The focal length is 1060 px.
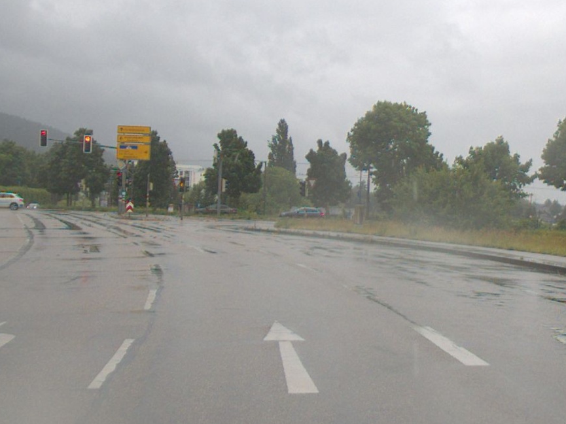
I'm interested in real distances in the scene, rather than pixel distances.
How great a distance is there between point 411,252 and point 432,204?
33851 mm

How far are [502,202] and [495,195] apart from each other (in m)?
0.72

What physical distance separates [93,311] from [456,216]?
5765 cm

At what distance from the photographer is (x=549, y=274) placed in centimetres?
2678

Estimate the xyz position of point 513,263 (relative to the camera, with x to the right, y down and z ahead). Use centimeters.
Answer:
(646, 139, 2919)

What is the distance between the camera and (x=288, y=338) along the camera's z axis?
12377mm

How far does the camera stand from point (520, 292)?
66.4 ft

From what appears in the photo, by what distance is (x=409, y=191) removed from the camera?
7267 centimetres

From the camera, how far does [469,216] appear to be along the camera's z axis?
7264 cm

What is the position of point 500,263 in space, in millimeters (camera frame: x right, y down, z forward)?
(6280, 1423, 30186)

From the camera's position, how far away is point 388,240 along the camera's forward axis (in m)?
47.3

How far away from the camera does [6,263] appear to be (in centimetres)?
2597

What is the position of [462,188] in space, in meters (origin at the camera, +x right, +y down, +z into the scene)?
(12.52, -1.55, 72.64)

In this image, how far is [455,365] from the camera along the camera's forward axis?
10.4 meters

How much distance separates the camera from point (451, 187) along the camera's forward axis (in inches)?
2809
